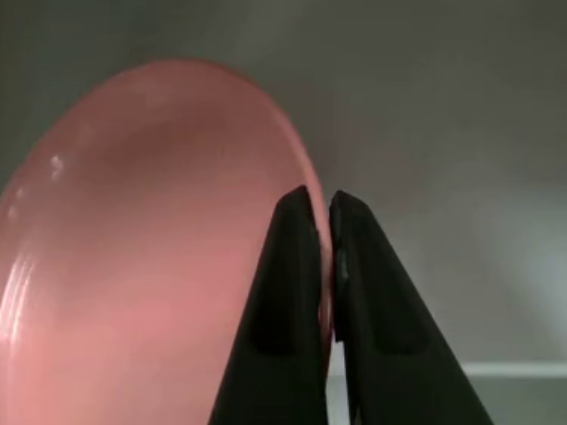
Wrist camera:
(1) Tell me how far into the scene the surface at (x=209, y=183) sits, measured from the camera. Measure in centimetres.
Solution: 15.2 cm.
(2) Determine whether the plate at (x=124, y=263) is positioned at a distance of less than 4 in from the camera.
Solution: No.
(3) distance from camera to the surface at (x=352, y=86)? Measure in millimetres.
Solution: 268 mm.
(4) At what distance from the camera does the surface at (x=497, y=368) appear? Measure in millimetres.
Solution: 178 mm.
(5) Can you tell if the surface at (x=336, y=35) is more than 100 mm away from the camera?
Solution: Yes.
